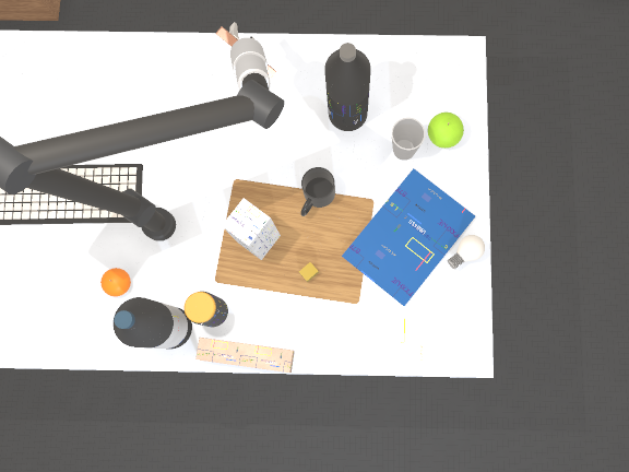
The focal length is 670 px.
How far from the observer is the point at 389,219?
1448mm

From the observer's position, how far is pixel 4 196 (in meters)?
1.494

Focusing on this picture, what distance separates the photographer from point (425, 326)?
55.63 inches

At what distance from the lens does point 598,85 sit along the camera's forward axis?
7.512ft

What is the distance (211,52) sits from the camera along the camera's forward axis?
5.079 ft

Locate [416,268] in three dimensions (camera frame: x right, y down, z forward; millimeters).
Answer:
(217, 69, 1427)

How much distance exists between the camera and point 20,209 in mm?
1486

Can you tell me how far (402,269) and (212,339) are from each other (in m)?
0.421

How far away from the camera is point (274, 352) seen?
4.533 ft

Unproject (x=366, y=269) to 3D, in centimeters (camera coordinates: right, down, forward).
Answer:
(11.1, 7.1, 143.2)

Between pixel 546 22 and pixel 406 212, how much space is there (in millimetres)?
1294

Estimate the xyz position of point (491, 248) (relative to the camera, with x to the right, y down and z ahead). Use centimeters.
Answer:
(58.7, 4.2, 220.9)

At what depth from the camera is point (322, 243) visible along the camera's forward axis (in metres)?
1.456

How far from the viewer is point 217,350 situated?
138.8cm

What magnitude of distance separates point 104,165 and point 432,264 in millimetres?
749
